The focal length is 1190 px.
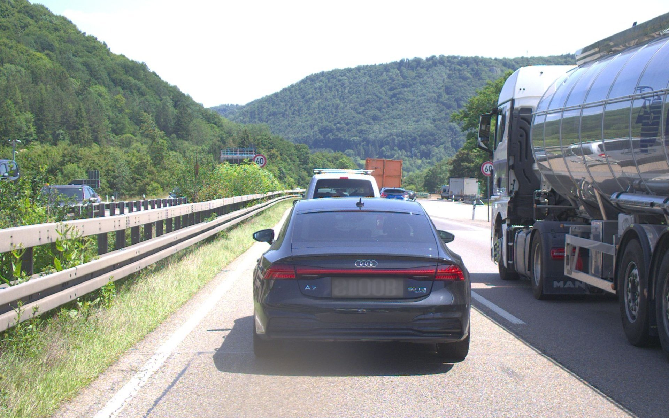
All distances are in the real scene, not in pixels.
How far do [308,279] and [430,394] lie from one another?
1326 mm

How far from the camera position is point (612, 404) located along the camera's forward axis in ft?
27.9

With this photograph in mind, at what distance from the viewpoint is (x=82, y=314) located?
1130cm

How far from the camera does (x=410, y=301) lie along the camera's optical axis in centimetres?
929

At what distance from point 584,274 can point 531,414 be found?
7.14 m

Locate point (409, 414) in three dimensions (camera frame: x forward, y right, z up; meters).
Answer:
(7.97, 0.52, -1.39)

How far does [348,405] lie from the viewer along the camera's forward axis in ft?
27.2

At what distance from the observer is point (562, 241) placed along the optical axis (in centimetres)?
1581

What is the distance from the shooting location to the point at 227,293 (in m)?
16.9

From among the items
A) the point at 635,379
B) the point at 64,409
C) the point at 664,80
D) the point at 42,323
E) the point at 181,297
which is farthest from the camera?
the point at 181,297

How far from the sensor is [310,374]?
9717mm

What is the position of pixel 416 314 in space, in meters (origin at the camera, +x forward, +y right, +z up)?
(9.25, 0.65, -0.84)

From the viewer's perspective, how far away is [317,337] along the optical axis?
927 centimetres

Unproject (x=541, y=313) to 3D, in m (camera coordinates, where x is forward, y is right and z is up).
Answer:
(14.76, 2.58, -1.33)

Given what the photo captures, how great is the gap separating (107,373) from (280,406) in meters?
1.80

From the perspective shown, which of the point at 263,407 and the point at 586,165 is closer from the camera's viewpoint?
the point at 263,407

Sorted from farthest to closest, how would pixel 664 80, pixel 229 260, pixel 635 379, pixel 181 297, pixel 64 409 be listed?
pixel 229 260, pixel 181 297, pixel 664 80, pixel 635 379, pixel 64 409

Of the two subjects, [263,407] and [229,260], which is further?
[229,260]

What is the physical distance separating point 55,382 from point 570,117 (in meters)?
9.50

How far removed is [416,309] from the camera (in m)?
9.28

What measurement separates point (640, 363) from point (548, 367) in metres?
0.91

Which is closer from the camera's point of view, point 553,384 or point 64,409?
point 64,409

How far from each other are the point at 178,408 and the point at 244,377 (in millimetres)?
1386
